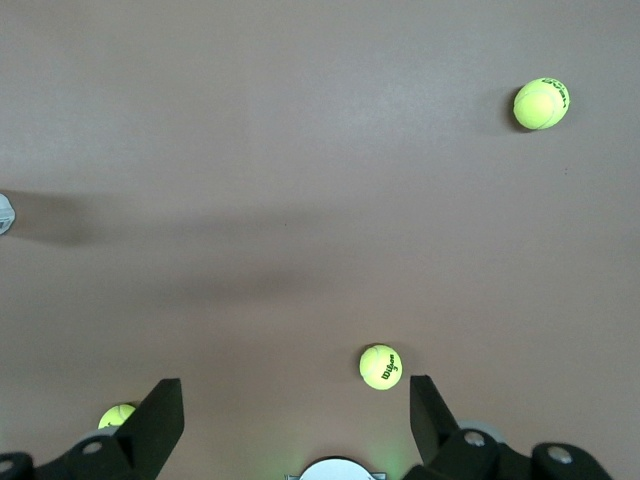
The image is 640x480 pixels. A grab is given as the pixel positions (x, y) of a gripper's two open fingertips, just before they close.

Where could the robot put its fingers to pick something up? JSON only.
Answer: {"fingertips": [[534, 72], [539, 137]]}

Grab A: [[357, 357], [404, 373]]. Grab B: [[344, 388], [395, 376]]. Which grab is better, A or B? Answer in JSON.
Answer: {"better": "A", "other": "finger_hits_object"}

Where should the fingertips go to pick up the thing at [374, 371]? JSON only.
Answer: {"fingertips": [[354, 369], [406, 359]]}

